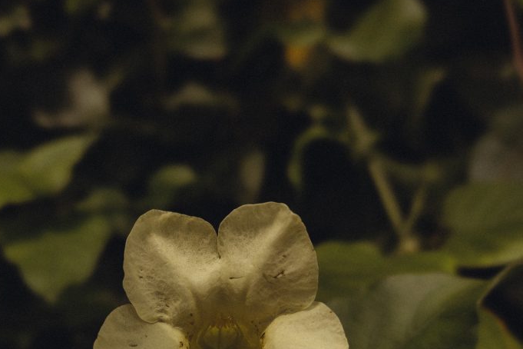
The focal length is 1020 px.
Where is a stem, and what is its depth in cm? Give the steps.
Location: (375, 169)
Edges: (349, 104), (403, 237)
Apparent span = √((403 - 349)² + (237 - 104)²) = 144 px
Real span ≈ 3.2 cm
Depth = focal length × real span / apparent span = 1020 × 3.2 / 144 = 22.7 cm
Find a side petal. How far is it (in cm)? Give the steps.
Location: (266, 260)
Edges: (248, 204), (284, 312)
Apparent span = √((284 - 248)² + (312 - 204)²) = 114 px
Real span ≈ 1.6 cm
Depth = focal length × real span / apparent span = 1020 × 1.6 / 114 = 14.3 cm
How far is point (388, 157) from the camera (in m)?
0.237
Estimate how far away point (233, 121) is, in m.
0.241
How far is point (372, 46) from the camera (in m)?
0.227
